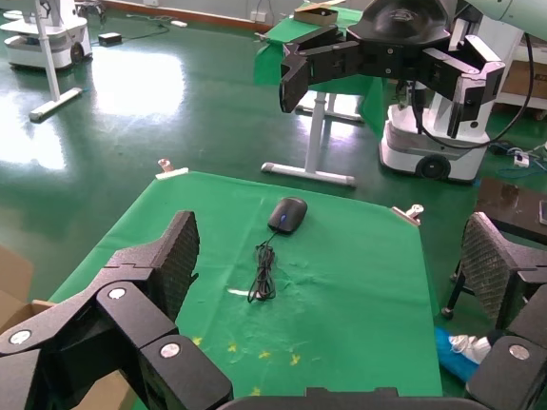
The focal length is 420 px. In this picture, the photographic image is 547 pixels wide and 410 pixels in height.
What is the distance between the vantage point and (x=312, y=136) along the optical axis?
2.223 m

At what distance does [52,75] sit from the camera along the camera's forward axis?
294.2cm

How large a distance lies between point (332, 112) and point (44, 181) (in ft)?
6.617

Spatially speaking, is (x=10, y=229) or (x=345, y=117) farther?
(x=345, y=117)

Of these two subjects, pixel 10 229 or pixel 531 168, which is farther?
pixel 531 168

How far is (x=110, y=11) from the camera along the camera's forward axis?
5.153 metres

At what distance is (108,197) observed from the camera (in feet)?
6.899

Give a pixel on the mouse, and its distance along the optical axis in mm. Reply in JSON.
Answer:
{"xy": [287, 214], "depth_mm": 856}

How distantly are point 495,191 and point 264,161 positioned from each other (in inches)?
53.54

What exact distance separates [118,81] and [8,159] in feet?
4.239

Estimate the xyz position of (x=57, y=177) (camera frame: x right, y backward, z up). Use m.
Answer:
(-1.114, -2.230, 0.143)

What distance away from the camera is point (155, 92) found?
3244 mm

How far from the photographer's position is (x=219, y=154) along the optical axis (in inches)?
98.49

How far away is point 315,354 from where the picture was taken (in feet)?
1.975

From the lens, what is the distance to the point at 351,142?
2881mm

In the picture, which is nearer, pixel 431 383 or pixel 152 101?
pixel 431 383

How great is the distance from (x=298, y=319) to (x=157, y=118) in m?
2.500

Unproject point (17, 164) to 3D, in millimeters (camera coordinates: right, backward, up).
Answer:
(-1366, -2317, 220)
